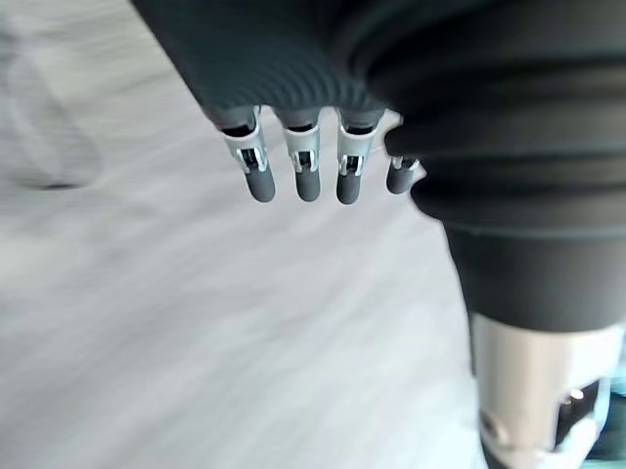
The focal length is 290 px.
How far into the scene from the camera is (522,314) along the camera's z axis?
0.068m

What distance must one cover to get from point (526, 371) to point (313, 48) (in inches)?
3.87

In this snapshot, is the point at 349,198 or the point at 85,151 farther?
the point at 85,151

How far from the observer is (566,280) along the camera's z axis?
6.0 centimetres

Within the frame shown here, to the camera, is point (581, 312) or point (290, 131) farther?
point (290, 131)

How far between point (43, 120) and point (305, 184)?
2.179 ft

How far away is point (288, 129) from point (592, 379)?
0.142 m

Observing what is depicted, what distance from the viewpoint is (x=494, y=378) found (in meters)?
0.091

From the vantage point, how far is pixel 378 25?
0.172 ft

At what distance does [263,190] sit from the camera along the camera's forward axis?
0.537 ft

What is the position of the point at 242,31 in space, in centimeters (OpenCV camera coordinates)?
(-1.7, -4.4, 6.2)

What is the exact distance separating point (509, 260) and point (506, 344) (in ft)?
0.099

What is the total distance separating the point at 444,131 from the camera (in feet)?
0.184

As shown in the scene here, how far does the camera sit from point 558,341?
2.66 inches

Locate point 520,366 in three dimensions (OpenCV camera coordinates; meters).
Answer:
(0.055, 0.034, 0.082)

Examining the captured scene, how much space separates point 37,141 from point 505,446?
0.780m

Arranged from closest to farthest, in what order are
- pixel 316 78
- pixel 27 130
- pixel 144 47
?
pixel 316 78
pixel 27 130
pixel 144 47

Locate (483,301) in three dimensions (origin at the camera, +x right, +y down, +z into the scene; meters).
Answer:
(0.042, 0.015, 0.077)

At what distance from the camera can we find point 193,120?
2.433 ft

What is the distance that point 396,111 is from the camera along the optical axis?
0.065 metres

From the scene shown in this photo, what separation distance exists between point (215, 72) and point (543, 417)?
5.22 inches

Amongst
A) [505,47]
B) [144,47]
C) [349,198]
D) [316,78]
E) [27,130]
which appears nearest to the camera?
[505,47]

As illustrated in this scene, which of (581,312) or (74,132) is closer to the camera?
(581,312)
